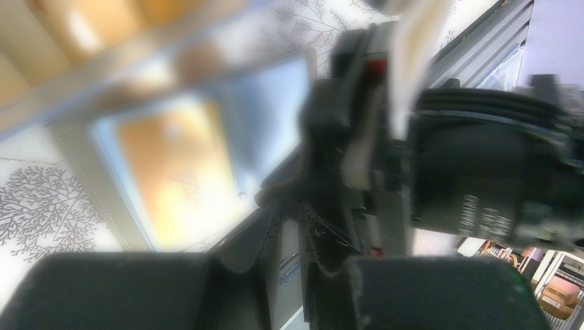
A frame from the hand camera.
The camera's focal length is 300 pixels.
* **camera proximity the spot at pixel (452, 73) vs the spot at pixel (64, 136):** the spot at pixel (64, 136)
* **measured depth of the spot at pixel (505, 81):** 472mm
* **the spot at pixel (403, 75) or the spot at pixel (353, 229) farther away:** the spot at pixel (353, 229)
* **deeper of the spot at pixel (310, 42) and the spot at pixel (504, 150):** the spot at pixel (310, 42)
